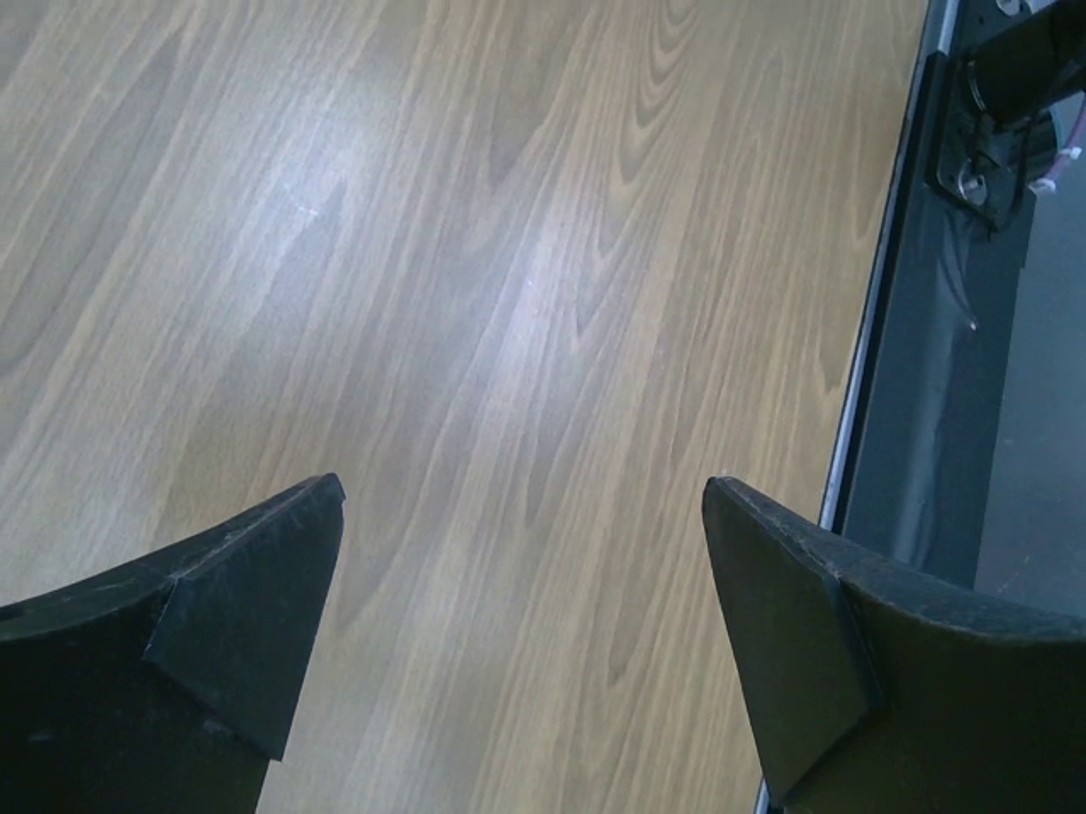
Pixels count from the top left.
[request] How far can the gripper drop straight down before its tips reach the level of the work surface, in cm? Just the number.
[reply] 15.5
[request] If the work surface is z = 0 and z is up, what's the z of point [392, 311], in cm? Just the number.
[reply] 0.0
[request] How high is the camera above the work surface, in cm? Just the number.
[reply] 29.4
